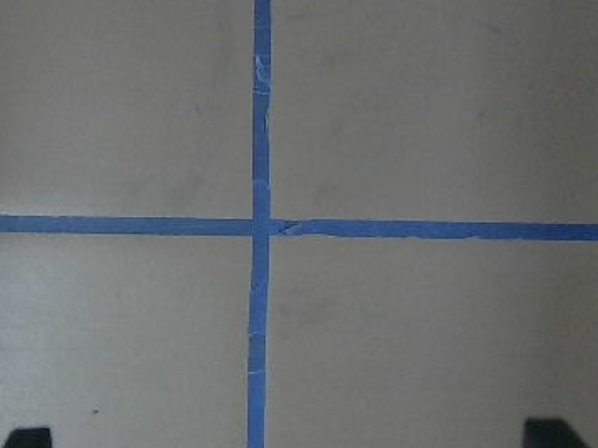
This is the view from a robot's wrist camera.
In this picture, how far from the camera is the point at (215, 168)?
43.7 centimeters

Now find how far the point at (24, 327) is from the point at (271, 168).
17.0 centimeters

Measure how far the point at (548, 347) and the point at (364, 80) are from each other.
18.8 centimeters

